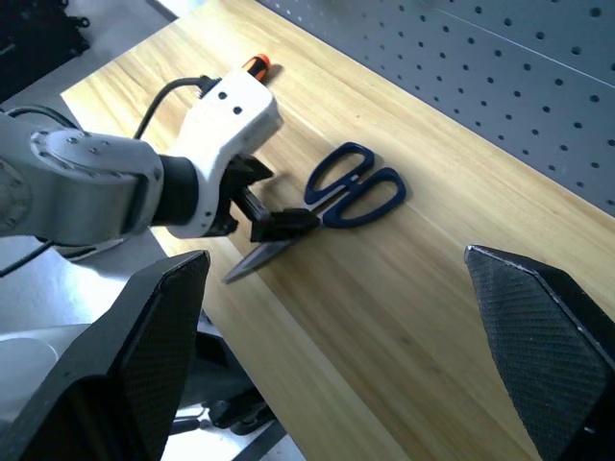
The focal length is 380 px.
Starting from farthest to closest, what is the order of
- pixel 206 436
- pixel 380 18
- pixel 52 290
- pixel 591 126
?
1. pixel 52 290
2. pixel 206 436
3. pixel 380 18
4. pixel 591 126

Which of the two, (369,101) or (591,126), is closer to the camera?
(591,126)

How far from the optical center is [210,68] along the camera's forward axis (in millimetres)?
486

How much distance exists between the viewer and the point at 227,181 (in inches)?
10.94

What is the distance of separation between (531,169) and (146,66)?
492 mm

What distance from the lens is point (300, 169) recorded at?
378 mm

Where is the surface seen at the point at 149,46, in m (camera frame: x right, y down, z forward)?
(-0.220, -0.265, 0.544)

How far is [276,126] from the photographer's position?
26.7 centimetres

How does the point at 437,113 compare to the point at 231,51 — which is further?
the point at 231,51

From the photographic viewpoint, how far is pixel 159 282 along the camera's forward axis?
0.076 m

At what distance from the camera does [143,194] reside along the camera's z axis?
9.08 inches

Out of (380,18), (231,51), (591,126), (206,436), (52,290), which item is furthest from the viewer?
(52,290)

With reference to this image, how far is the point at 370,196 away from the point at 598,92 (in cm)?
17.9

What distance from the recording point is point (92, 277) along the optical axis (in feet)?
4.001

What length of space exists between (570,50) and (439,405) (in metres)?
0.253

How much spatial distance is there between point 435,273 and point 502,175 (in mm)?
110

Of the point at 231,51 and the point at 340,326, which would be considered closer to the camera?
the point at 340,326

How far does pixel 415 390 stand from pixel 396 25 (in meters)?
0.324

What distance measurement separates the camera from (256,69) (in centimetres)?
44.4

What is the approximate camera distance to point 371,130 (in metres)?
0.381

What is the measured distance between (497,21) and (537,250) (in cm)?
17.3

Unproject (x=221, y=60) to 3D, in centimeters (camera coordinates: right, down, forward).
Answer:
(-10.3, -21.9, 48.9)

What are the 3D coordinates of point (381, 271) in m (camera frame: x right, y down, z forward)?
(0.065, 0.034, 0.310)
